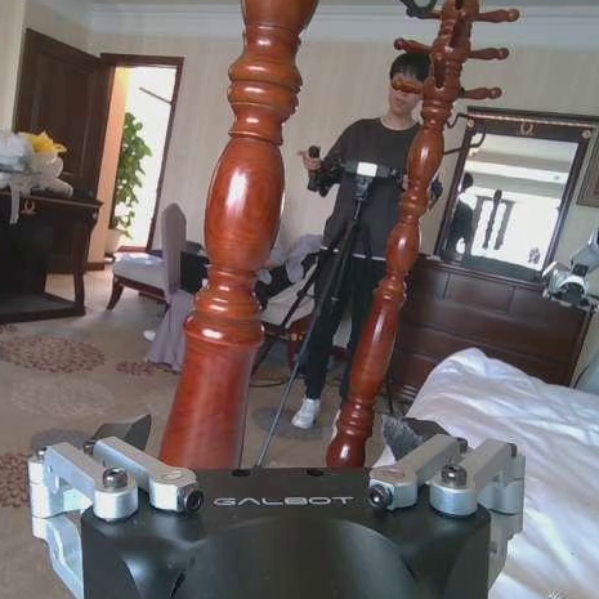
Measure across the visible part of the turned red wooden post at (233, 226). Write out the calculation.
True span ~ 7.3 cm
Opposite edges: (206, 221), (275, 234)
Span in pixels = sqrt((275 - 206)**2 + (234 - 221)**2) = 70 px
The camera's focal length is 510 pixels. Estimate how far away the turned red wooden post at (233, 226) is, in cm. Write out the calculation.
Depth = focal length * true span / span in pixels = 510 * 7.3 / 70 = 53.2 cm
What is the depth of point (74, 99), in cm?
455.8
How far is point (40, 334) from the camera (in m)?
2.997
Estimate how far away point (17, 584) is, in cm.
118.1
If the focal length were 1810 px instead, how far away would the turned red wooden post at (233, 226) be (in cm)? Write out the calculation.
Depth = focal length * true span / span in pixels = 1810 * 7.3 / 70 = 188.8 cm
